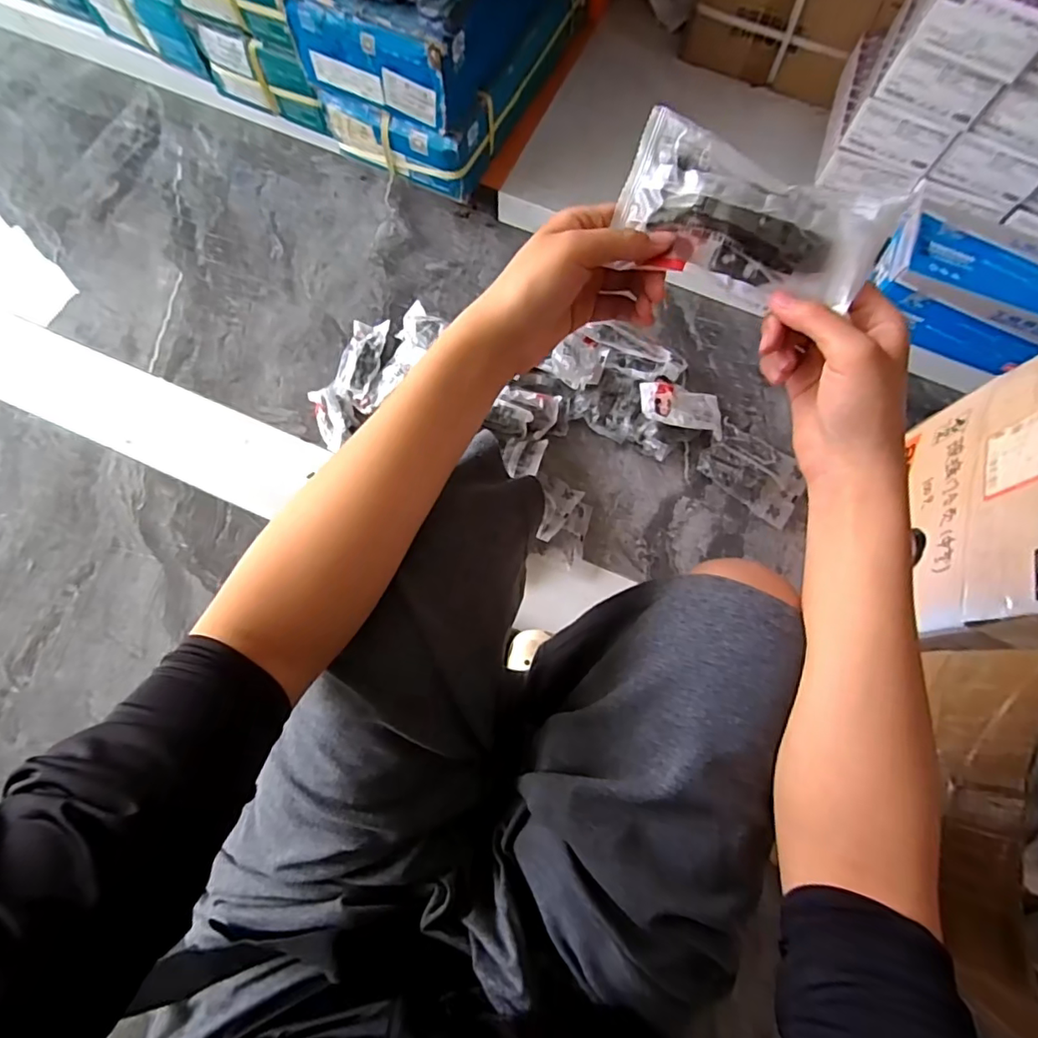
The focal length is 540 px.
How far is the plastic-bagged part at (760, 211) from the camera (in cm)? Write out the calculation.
Edge pixels: (627, 174), (875, 264)
Real span ≈ 14.1 cm
Apparent span = √((875 − 627)² + (264 − 174)²) = 264 px
Distance = focal length × real span / apparent span = 540 × 14.1 / 264 = 28.8 cm
